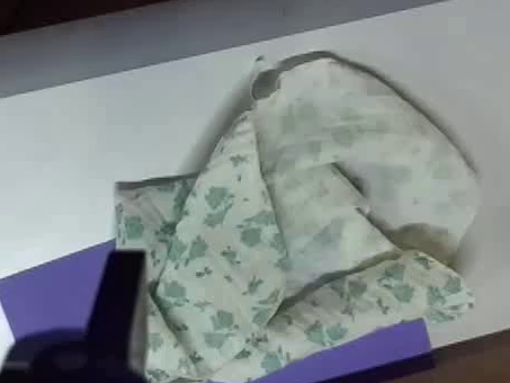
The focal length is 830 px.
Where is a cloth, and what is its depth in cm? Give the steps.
Pixel: (296, 240)
Edges: (254, 79), (330, 346)
Size in the image = sqrt((330 - 254)**2 + (346 - 79)**2) = 278 px
True size ~ 17.2 cm
Distance from the camera = focal length * true size / size in the image = 830 * 17.2 / 278 = 51.4 cm
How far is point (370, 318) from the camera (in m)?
0.514
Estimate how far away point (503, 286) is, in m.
0.580
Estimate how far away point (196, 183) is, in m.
0.485
